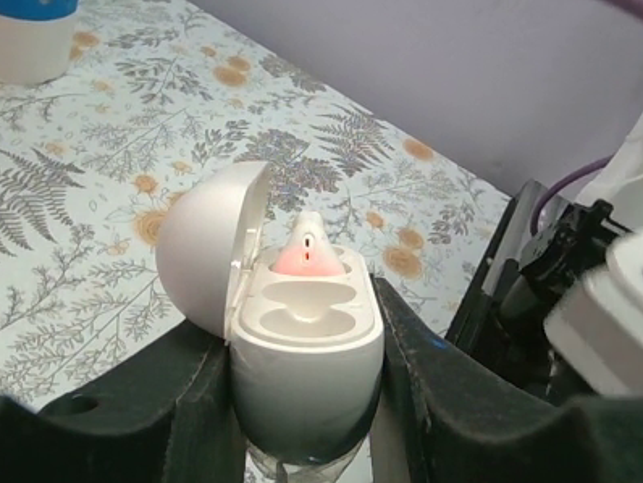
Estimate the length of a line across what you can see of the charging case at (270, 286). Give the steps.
True span ≈ 5.0 cm
Edge pixels: (211, 178), (357, 442)
Span in pixels = √((357 − 211)² + (442 − 178)²) = 302 px
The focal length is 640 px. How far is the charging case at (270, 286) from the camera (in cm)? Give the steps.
Depth = focal length × true span / span in pixels = 640 × 5.0 / 302 = 10.6 cm
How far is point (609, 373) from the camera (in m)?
0.18
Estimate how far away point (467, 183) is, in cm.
74.8
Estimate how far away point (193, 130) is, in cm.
62.5
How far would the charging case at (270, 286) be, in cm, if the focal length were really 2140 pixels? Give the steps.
Depth = focal length × true span / span in pixels = 2140 × 5.0 / 302 = 35.4 cm
